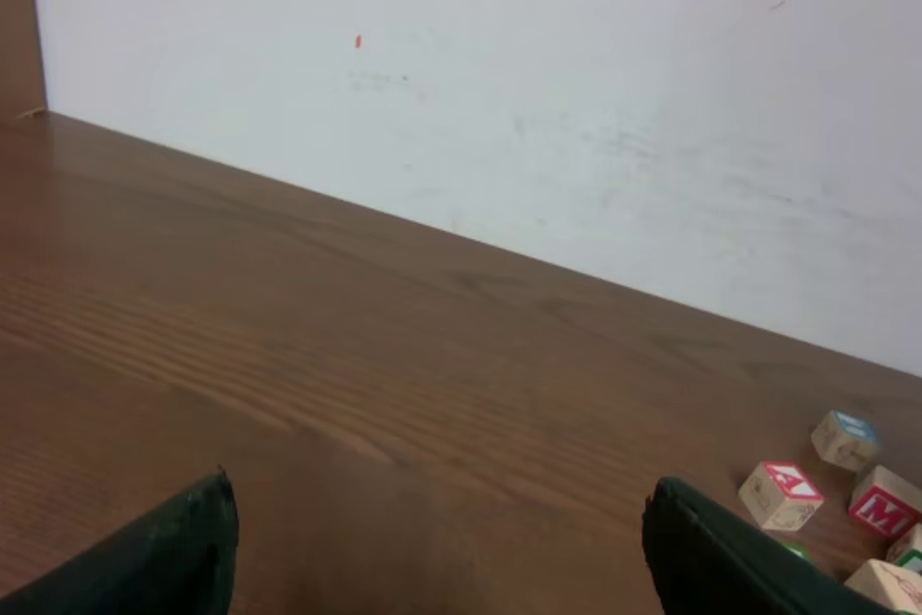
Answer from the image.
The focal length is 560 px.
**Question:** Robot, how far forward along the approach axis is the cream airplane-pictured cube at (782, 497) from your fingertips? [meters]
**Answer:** Approx. 0.178 meters.

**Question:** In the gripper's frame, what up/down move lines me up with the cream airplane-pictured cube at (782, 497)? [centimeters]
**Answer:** Down 17.7 centimeters.

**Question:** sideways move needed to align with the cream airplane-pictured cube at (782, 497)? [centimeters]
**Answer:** Right 20.7 centimeters.

